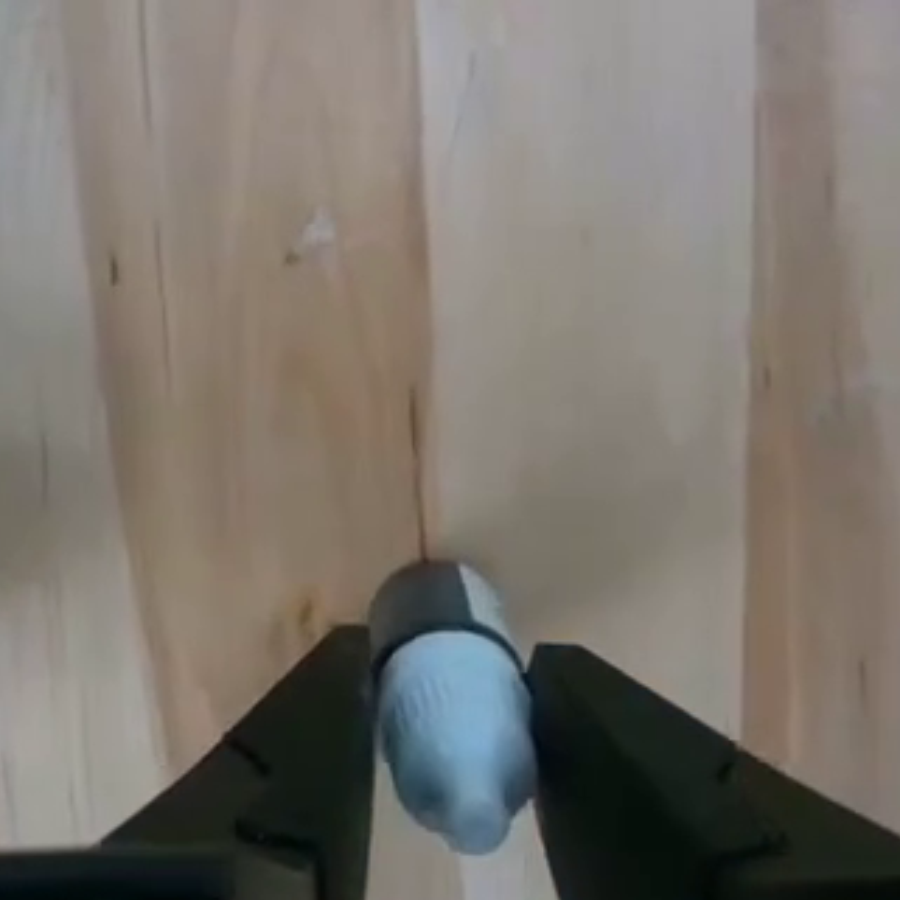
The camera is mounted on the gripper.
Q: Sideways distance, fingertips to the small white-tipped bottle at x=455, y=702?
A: 0.002 m to the left
